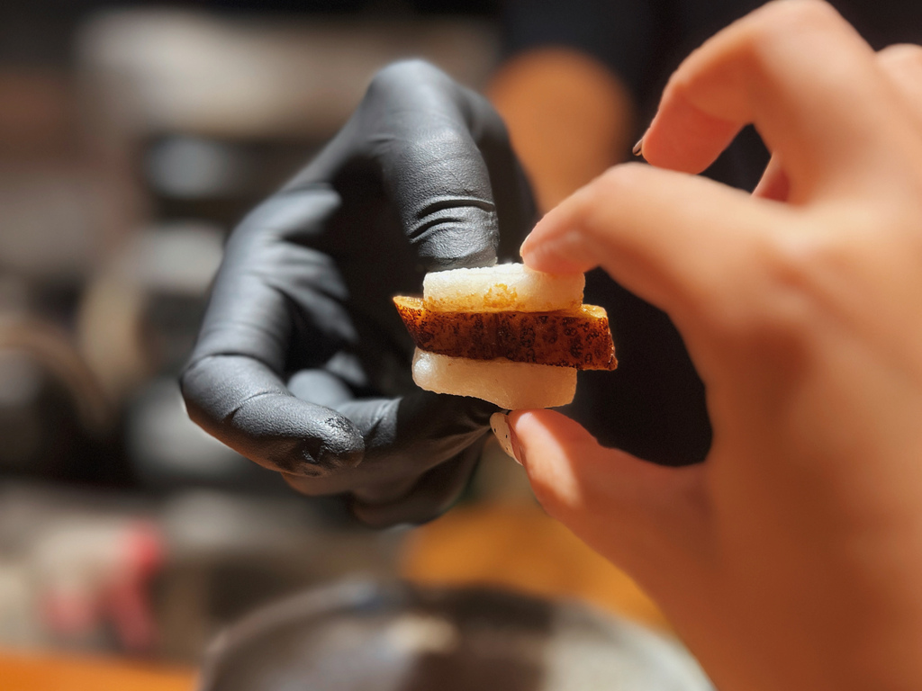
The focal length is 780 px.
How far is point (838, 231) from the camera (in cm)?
10.4
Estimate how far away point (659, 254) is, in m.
0.108
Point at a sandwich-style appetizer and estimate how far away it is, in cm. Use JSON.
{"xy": [506, 336], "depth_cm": 14.6}
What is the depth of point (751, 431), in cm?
10.7
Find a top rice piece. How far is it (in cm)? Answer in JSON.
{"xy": [501, 290], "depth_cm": 14.2}
